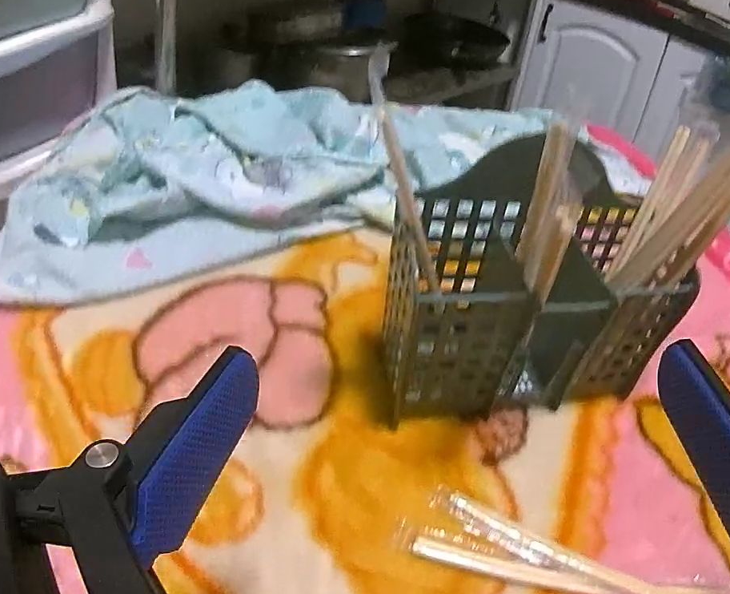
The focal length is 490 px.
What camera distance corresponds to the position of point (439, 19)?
1303 mm

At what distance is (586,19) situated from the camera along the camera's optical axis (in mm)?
1158

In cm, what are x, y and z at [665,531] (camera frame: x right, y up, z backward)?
(17.2, -15.2, -23.7)

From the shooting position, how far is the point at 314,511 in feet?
0.817

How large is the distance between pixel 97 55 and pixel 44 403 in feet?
1.682

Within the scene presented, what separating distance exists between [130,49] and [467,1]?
3.540ft

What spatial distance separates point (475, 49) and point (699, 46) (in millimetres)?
643

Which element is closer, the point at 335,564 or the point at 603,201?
the point at 335,564

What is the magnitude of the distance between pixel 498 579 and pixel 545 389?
0.127 meters

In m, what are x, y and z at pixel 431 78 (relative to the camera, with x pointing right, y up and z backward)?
(0.161, 0.556, -1.166)

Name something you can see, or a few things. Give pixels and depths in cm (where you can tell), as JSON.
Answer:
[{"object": "clear wrapper", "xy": [556, 563]}, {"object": "crumpled light blue cloth", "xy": [188, 183], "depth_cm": 39.2}, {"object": "dark perforated utensil caddy", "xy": [516, 303], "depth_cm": 23.2}]

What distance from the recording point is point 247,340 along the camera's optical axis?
329 mm

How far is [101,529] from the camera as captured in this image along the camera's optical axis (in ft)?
0.202

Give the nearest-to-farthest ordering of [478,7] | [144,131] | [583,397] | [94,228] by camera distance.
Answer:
1. [583,397]
2. [94,228]
3. [144,131]
4. [478,7]

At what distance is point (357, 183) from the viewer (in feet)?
1.407

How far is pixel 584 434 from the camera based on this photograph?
0.955ft

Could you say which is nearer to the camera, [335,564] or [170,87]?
[335,564]

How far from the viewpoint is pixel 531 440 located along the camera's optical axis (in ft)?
0.946
